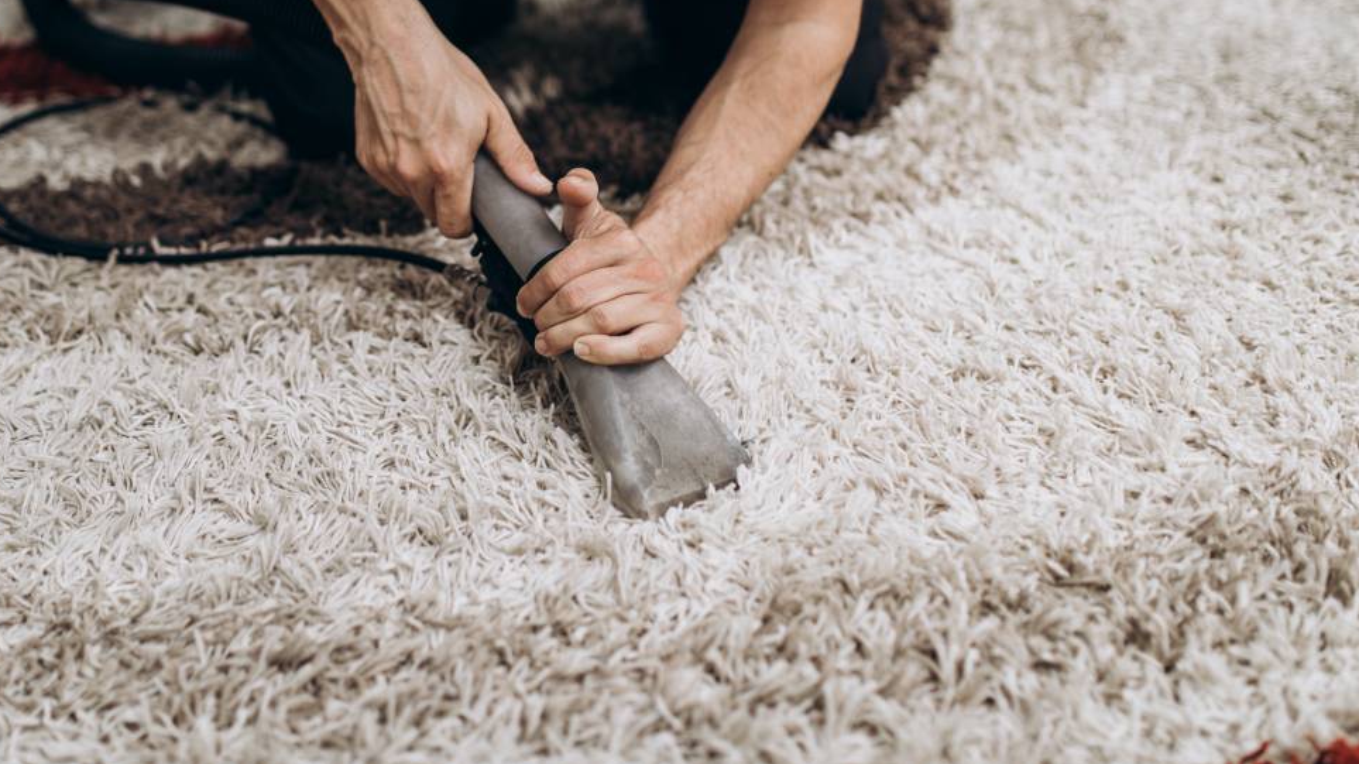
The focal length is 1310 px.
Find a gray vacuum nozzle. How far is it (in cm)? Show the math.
Location: (617, 397)
Edge pixels: (477, 157), (695, 500)
Span in the image = √((695 - 477)² + (500 - 157)²) = 406 px
Real span ≈ 23.0 cm
Depth = focal length · real span / span in the image = 1310 · 23.0 / 406 = 74.2 cm
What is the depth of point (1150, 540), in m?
0.697
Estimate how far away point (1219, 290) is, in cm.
87.3
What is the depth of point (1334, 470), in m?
0.733
